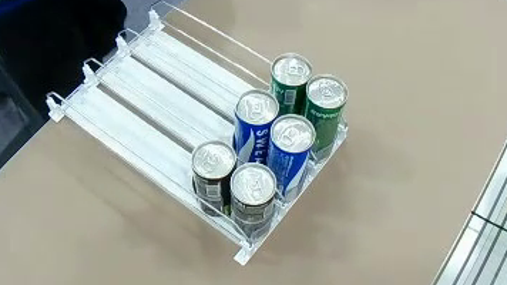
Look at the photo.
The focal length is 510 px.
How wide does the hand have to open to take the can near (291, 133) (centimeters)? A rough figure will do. 5cm
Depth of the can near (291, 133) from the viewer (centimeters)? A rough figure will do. 58cm
